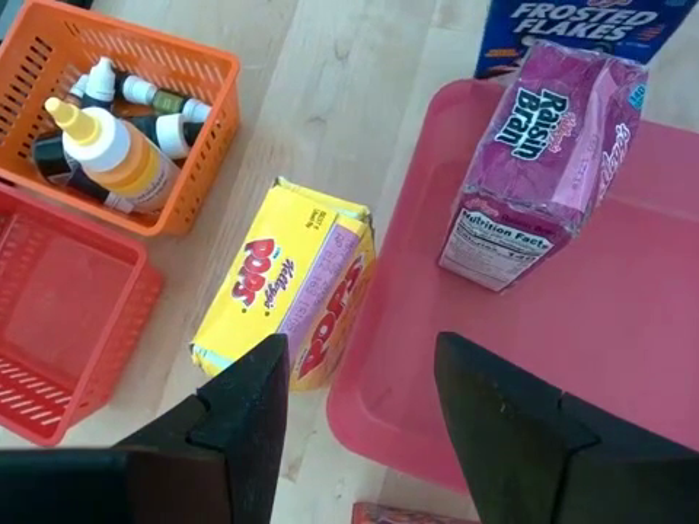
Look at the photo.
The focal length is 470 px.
- If I drew a straight line from point (x=190, y=402) to the pink Raisin Bran box at (x=542, y=160), how long would it be? Write numbers in words.
- Fifteen centimetres.
- Give an estimate of the distance between point (x=121, y=418) and point (x=219, y=74). Write numbers in words.
- Twenty-two centimetres.
- Does point (x=270, y=60) appear deeper in the image than the pink Raisin Bran box at (x=542, y=160)?
- Yes.
- Point (x=34, y=83) is how far from point (x=268, y=28)? Write numbers in words.
- Sixteen centimetres.
- Find how much deeper point (x=219, y=74) is than point (x=190, y=402) in this image. Write numbers in words.
- Twenty centimetres.
- Depth estimate for point (x=121, y=418), please. Write numbers in words.
- Twenty-eight centimetres.
- Tell me the distance between the camera and point (x=268, y=28). Write numbers in words.
- Thirty-three centimetres.
